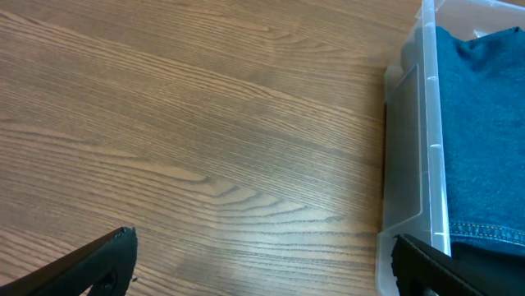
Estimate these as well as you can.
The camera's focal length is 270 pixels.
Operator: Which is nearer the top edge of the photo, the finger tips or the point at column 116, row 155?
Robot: The point at column 116, row 155
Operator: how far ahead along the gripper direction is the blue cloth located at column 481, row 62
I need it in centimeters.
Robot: 28.0 centimeters
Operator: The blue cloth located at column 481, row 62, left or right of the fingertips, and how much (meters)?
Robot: Right 0.278 meters
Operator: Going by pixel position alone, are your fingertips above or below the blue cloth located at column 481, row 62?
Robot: Below
